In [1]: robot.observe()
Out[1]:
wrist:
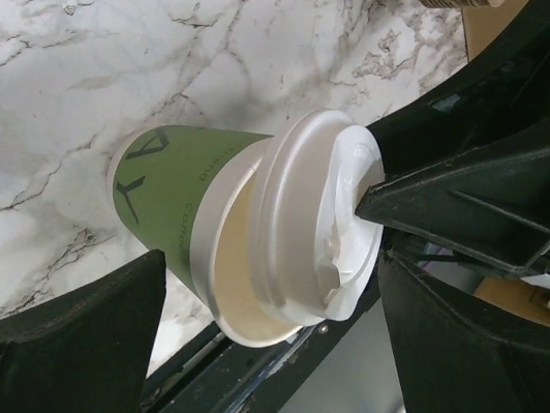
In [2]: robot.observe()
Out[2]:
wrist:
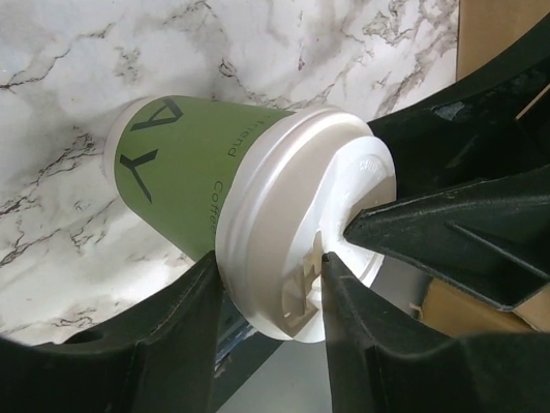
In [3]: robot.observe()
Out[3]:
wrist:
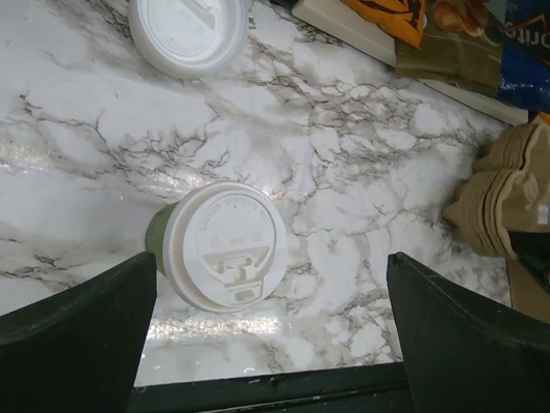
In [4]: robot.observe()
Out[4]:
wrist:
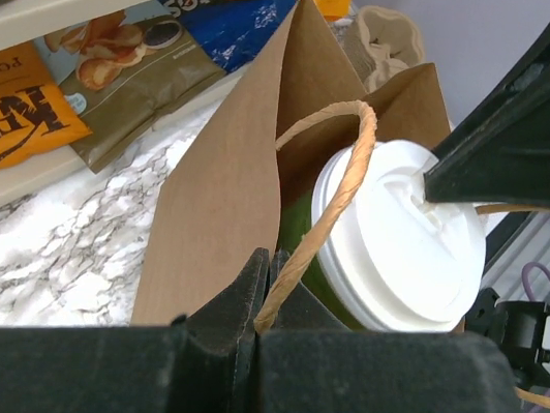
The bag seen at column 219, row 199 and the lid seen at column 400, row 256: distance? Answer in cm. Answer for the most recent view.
Roughly 9.3 cm.
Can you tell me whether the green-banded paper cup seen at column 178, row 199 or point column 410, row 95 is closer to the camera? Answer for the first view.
The green-banded paper cup seen at column 178, row 199 is the nearer one.
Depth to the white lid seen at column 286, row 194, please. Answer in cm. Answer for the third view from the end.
The camera is 12.6 cm from the white lid seen at column 286, row 194.
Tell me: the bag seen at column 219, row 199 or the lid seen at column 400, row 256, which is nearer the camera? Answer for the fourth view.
I'd say the lid.
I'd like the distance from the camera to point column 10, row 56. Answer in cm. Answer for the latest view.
Looks like 42.0 cm.
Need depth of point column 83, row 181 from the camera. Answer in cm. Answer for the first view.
That's 20.6 cm.
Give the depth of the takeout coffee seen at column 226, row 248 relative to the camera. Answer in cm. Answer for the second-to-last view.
Its depth is about 26.6 cm.
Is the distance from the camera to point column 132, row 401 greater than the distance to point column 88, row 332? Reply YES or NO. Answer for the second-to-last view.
YES
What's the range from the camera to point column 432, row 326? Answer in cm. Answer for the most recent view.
The camera is 15.3 cm from point column 432, row 326.
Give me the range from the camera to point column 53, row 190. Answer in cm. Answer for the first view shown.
Estimated at 19.8 cm.
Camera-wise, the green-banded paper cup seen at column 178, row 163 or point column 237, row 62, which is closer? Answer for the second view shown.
The green-banded paper cup seen at column 178, row 163 is closer.
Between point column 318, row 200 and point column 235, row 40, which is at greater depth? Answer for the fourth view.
Point column 235, row 40.
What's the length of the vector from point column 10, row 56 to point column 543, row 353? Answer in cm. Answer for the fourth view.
It's about 60.6 cm.
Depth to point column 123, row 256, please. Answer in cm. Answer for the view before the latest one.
Close to 34.3 cm.
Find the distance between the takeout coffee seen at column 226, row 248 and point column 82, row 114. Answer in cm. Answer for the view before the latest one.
Roughly 17.1 cm.
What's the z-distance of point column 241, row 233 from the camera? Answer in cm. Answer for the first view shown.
Close to 14.5 cm.
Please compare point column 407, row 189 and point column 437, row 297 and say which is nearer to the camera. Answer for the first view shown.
Going with point column 437, row 297.
